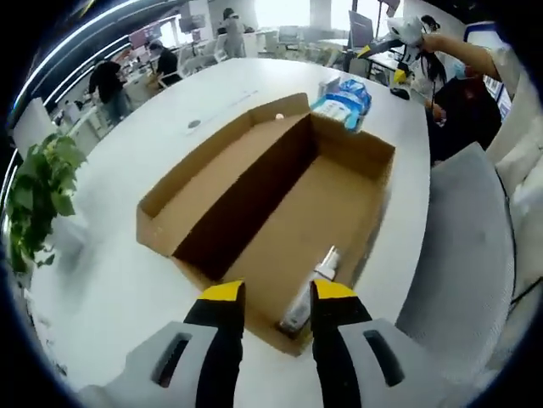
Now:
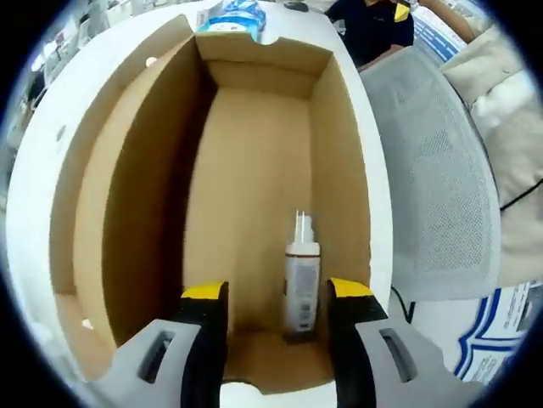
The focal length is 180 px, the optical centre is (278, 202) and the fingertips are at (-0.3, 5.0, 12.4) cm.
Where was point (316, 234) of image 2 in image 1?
[338, 266]
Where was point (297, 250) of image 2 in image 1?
[319, 268]
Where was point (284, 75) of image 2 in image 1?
[361, 158]
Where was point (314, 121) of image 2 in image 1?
[370, 197]
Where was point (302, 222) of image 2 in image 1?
[332, 255]
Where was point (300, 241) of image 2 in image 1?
[325, 265]
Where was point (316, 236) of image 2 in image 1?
[337, 268]
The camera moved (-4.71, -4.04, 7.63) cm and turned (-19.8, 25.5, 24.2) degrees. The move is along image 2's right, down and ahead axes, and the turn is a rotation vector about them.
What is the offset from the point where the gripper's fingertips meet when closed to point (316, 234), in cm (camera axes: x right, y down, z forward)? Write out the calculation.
In image 1: (338, 266)
Lens distortion: too large to triangulate
Depth ≈ 16.8 cm
Right of the camera = (x − centre x) × depth ÷ focal length = (316 − 278) × 16.8 ÷ 180 = 3.5 cm
Down from the camera = (y − centre y) × depth ÷ focal length = (234 − 202) × 16.8 ÷ 180 = 3.0 cm
From the fingertips = (right, down, depth) − fingertips = (3.5, 3.0, 16.8) − (-0.3, 5.0, 12.4) = (3.8, -2.0, 4.4) cm
Would the fingertips close on that exact spot? no
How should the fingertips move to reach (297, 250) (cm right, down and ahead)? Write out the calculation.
In image 1: (319, 268)
Lens distortion: small
With the camera's turn undone = (319, 268) rotated by (19.8, -25.5, -24.2) degrees = (248, 199)
Parallax in y = 199 − 250 = -51 px
Pixels from centre = 199 − 202 = -3 px
Depth = (focal length × move down − pixels from centre × move ahead) ÷ parallax = (180 × (-4.04) − (-3) × 7.63) ÷ (-51) = (-727.2 − (-22.89)) ÷ (-51) = -704.31 ÷ (-51) = 13.8 cm
Right of the camera = (x − centre x) × depth ÷ focal length = (297 − 278) × 13.8 ÷ 180 = 1.5 cm
Down from the camera = (y − centre y) × depth ÷ focal length = (250 − 202) × 13.8 ÷ 180 = 3.7 cm
From the fingertips = (right, down, depth) − fingertips = (1.5, 3.7, 13.8) − (-0.3, 5.0, 12.4) = (1.8, -1.3, 1.4) cm
Would the fingertips close on that exact spot? maybe
